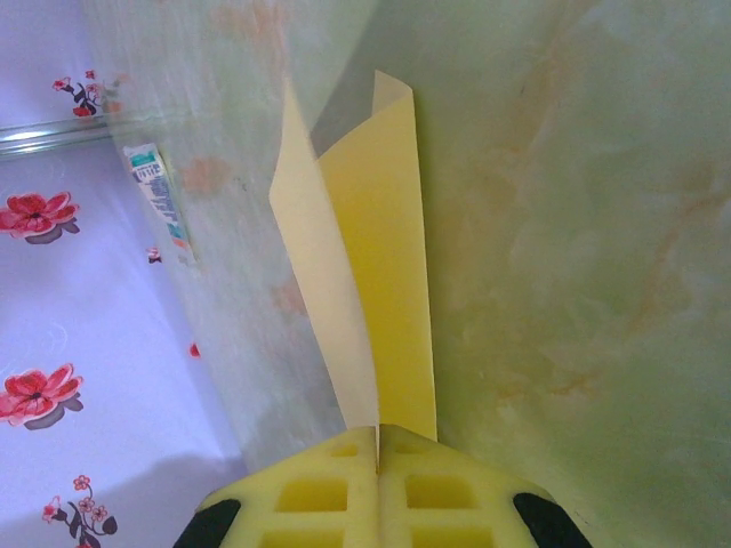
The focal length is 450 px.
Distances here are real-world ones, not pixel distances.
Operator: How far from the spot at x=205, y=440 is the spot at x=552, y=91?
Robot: About 30 in
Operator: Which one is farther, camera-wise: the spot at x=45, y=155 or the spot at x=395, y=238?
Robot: The spot at x=45, y=155
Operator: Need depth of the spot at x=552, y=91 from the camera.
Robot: About 3 in
